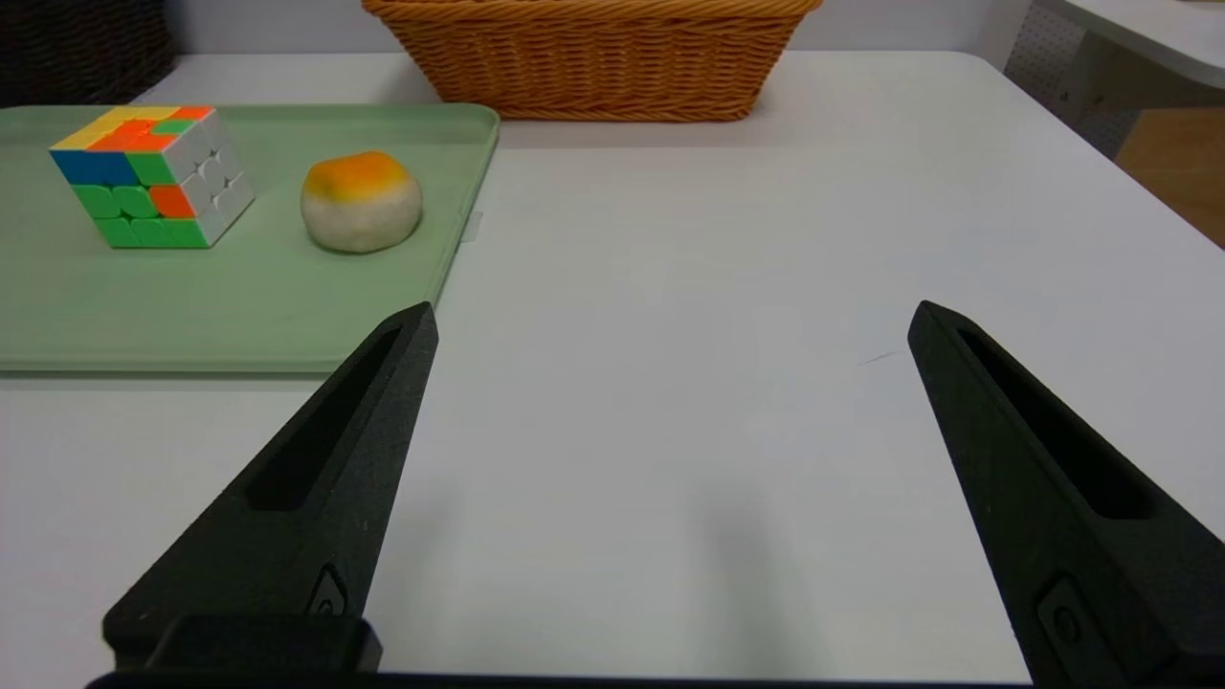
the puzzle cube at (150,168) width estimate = 78 mm
